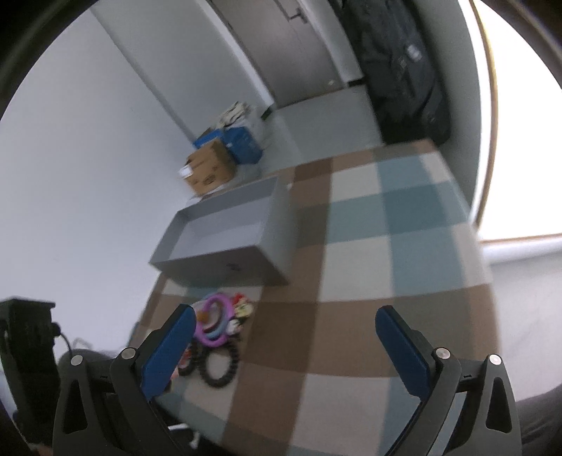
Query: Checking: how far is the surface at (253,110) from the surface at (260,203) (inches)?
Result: 59 in
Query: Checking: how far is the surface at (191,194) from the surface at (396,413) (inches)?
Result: 55 in
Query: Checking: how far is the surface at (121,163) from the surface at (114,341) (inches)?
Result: 36 in
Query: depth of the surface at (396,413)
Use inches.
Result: 4 in
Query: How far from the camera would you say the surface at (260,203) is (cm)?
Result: 26 cm
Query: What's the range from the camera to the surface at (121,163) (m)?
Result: 0.83 m
